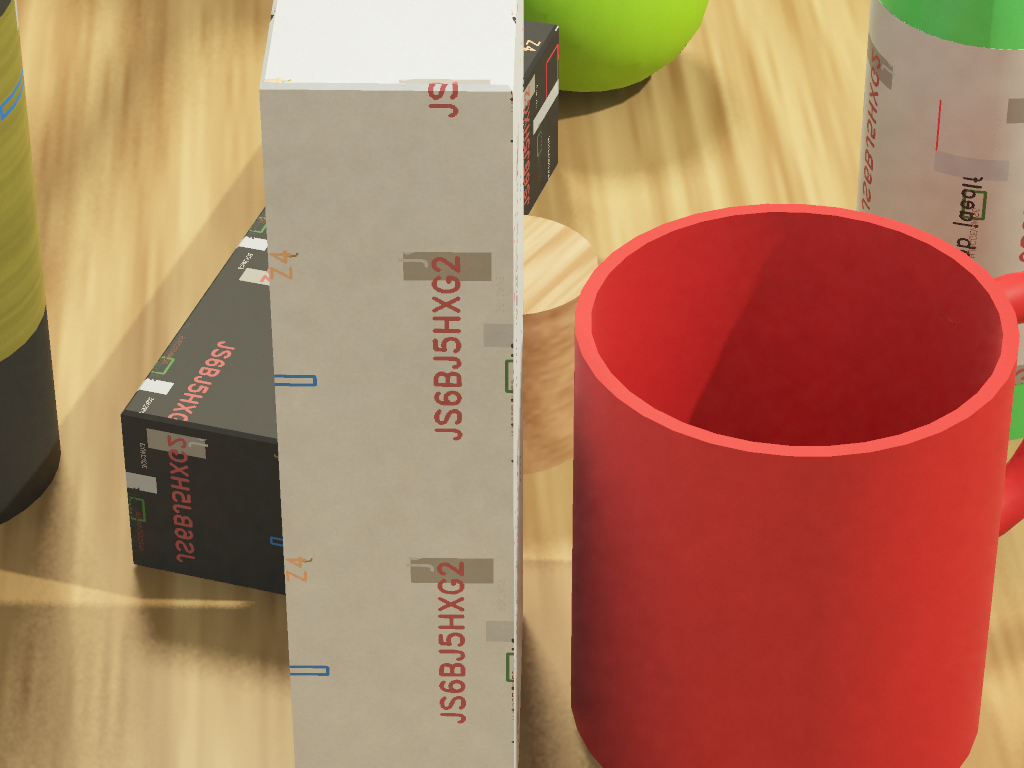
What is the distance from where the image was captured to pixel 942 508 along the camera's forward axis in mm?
597

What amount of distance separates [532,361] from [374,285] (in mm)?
174

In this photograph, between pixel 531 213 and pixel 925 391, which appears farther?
pixel 531 213

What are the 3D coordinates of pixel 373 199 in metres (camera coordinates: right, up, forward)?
(-0.022, 0.029, 0.526)

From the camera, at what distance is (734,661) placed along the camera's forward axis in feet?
1.997

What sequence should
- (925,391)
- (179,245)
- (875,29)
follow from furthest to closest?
(179,245) → (875,29) → (925,391)

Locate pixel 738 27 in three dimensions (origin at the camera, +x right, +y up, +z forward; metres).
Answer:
(0.059, 0.094, 0.881)

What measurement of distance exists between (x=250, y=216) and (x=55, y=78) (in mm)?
85

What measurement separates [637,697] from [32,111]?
29.2 centimetres

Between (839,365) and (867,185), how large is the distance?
6.9 cm

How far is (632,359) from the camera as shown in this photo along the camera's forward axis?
646 millimetres

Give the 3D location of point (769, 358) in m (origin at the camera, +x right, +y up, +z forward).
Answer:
(0.051, 0.005, 0.663)

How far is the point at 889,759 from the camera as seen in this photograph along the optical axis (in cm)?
62.6

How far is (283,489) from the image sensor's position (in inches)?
22.03

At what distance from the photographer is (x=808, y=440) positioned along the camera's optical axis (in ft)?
2.210

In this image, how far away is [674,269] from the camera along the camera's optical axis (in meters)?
0.643

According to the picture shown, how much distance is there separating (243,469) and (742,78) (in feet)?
0.780

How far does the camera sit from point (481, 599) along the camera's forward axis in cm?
57.3

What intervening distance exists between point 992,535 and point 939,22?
0.116 meters

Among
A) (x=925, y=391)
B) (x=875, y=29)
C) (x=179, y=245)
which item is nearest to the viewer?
(x=925, y=391)

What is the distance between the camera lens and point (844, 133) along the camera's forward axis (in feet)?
2.747

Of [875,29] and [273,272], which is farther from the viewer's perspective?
[875,29]

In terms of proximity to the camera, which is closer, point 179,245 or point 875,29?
point 875,29
